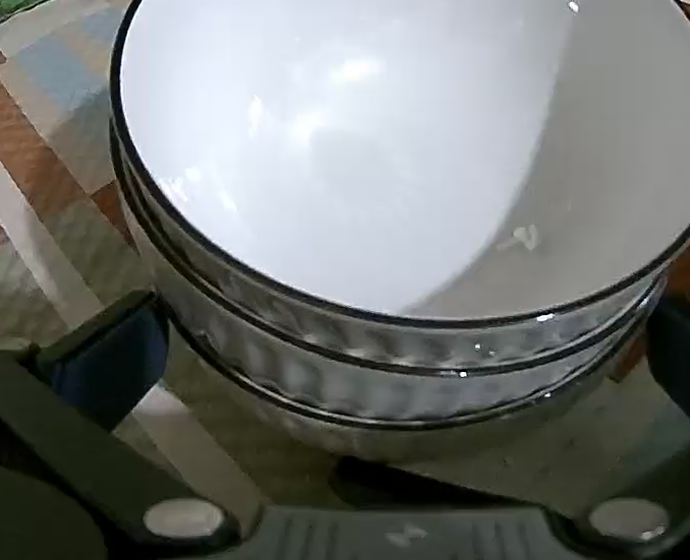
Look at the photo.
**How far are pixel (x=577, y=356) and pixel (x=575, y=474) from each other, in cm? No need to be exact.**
around 7 cm

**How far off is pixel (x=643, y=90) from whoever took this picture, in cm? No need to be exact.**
around 16 cm

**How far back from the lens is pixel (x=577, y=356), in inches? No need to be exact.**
around 5 in

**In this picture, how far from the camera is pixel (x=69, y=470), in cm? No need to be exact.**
around 7 cm

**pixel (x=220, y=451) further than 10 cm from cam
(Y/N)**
Y

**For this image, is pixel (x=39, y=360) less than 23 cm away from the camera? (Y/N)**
Y

